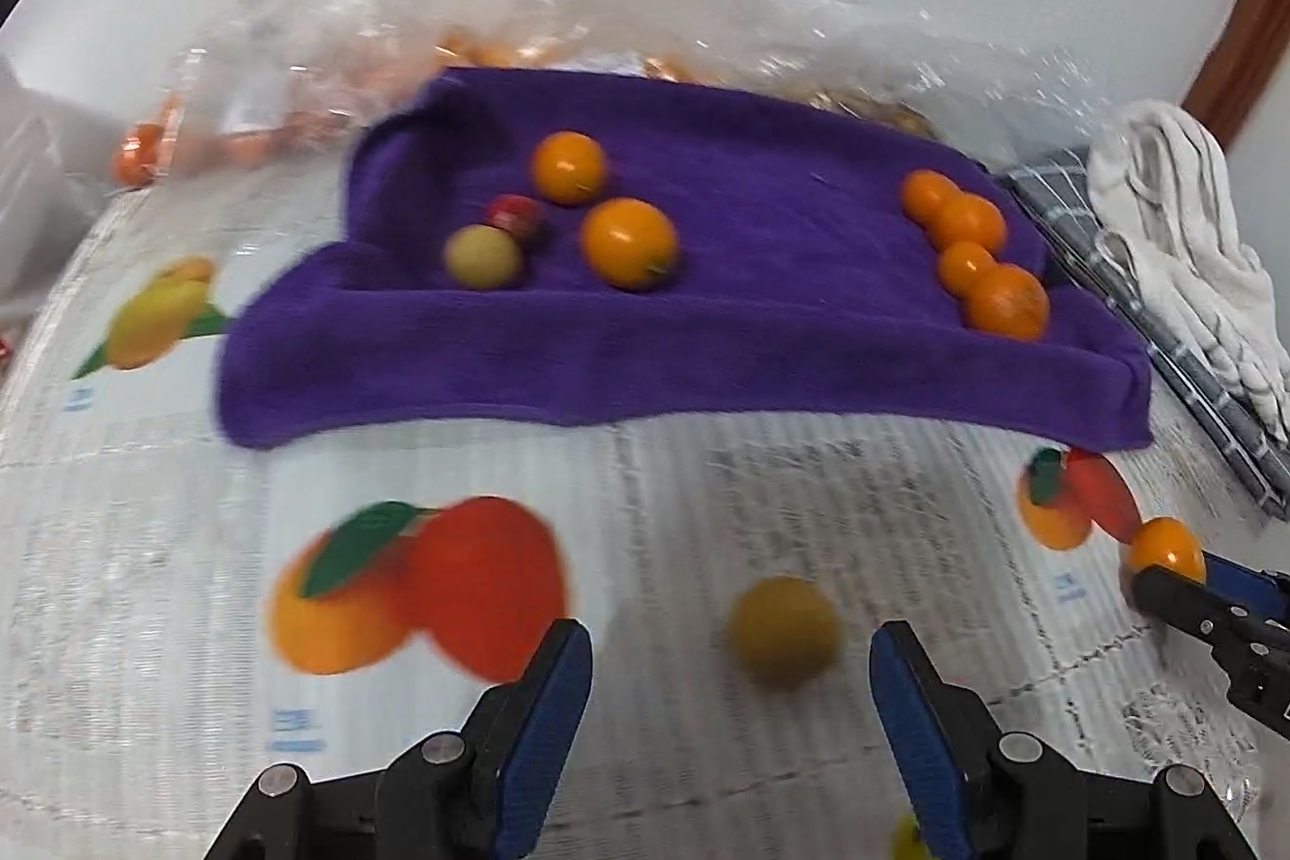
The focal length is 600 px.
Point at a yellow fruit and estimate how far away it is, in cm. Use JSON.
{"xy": [786, 636], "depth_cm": 15.3}
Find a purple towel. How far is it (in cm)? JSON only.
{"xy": [796, 343], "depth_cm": 17.8}
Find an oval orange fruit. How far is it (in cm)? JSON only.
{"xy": [1006, 300], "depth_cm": 23.3}
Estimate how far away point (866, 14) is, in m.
0.30
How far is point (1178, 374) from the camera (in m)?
0.31
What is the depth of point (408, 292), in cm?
13.7
